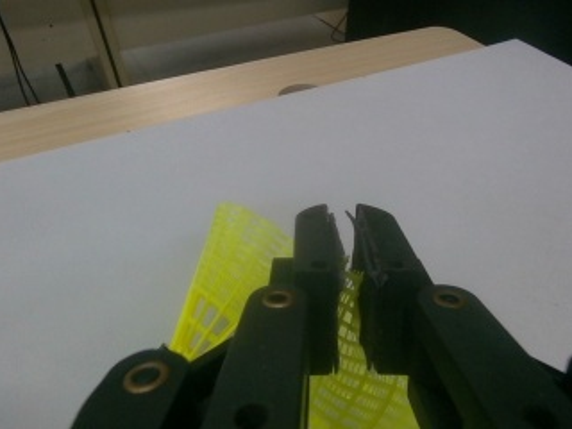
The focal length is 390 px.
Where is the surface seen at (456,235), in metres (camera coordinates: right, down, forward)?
(0.097, 0.012, 0.216)

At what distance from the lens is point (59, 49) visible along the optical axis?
1.19m

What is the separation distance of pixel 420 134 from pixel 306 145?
8.6cm

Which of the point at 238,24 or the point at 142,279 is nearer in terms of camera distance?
the point at 142,279

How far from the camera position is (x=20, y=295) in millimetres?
189

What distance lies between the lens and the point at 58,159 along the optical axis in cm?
25.5

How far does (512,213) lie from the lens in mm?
228

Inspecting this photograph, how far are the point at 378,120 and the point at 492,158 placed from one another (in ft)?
0.28

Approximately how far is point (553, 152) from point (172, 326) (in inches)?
10.95

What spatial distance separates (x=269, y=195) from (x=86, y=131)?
0.573ft

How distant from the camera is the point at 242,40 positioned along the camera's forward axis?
1723 mm

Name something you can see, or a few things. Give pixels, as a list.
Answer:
- yellow skirt [233, 260]

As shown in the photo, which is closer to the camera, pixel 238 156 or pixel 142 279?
pixel 142 279

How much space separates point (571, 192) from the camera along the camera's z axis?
0.24 metres

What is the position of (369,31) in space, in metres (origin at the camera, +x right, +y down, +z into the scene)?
(0.245, -0.537, 1.122)

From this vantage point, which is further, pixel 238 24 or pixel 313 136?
pixel 238 24

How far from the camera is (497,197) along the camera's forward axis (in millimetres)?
238

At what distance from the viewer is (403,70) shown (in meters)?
0.35
